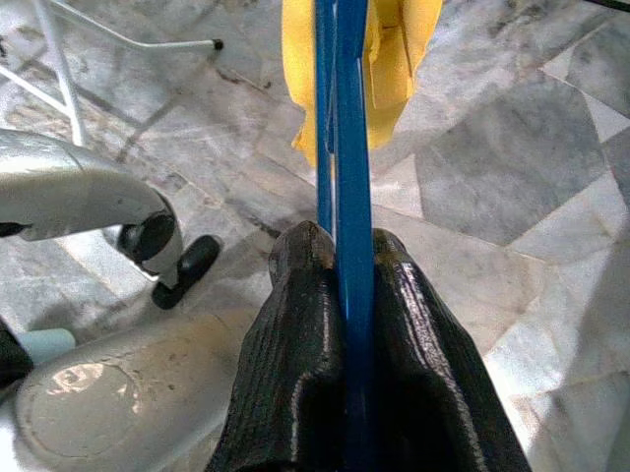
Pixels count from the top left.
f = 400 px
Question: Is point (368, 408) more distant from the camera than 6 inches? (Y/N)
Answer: N

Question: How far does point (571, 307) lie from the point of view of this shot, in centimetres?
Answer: 80.6 centimetres

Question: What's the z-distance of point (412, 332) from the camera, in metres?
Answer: 0.060 metres

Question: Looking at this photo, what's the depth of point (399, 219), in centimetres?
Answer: 87.4 centimetres

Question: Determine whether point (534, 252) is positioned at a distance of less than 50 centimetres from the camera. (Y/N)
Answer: N

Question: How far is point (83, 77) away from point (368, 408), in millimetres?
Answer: 1211 millimetres

